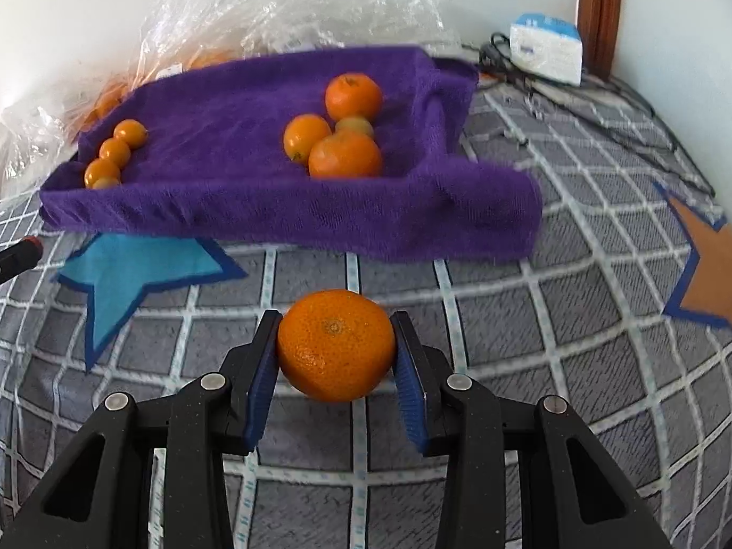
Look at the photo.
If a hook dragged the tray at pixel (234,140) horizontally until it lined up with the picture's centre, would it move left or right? Right
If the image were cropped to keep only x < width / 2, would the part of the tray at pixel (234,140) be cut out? No
